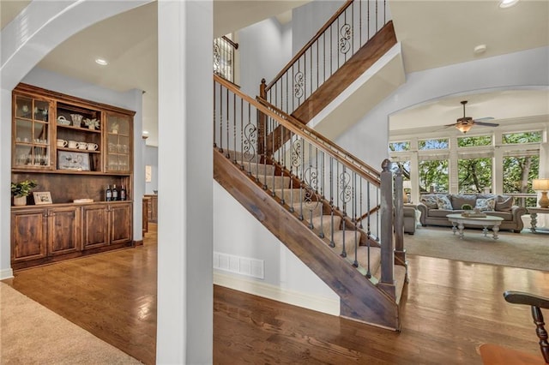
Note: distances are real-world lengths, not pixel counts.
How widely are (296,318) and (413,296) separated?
4.43 ft

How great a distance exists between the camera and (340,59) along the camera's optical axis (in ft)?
15.0

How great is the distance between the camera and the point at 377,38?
365cm

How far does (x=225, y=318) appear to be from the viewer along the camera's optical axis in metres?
2.23

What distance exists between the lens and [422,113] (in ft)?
23.6

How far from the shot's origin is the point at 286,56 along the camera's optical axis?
6.30 metres

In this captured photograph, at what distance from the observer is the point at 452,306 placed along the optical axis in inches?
97.7

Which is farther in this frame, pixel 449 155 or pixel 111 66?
pixel 449 155

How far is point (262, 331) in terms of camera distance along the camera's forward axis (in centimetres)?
203

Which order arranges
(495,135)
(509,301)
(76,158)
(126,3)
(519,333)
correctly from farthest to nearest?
(495,135) > (76,158) > (519,333) > (126,3) > (509,301)

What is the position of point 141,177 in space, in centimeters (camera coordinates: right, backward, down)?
(-257, -498, -9)

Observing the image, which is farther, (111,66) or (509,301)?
(111,66)

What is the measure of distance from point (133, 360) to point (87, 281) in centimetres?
185

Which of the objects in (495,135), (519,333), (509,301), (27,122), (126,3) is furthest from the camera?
(495,135)

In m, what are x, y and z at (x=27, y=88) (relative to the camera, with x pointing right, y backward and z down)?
(-3.38, -3.53, -1.29)

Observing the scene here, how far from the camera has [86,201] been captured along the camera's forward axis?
4137 mm

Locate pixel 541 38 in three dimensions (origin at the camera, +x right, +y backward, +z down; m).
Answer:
(3.51, -3.38, -1.90)

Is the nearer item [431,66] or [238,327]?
[238,327]

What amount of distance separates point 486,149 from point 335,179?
6.31 m

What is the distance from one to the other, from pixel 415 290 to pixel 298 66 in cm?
397

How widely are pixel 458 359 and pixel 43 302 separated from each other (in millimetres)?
3563

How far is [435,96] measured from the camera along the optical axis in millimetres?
4223

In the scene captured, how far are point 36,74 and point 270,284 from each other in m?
4.43
